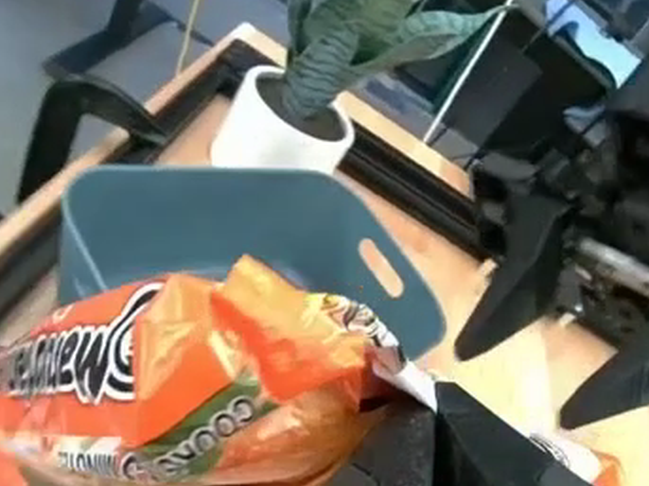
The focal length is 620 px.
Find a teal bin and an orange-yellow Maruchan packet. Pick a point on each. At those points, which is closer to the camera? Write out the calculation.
Teal bin: at (159, 220), depth ≈ 35.2 cm
Orange-yellow Maruchan packet: at (188, 379), depth ≈ 10.2 cm
Comparison: 10.2 < 35.2
Closer to the camera: orange-yellow Maruchan packet
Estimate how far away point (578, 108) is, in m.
1.047
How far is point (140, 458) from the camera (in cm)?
10.6
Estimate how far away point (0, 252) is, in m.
0.313
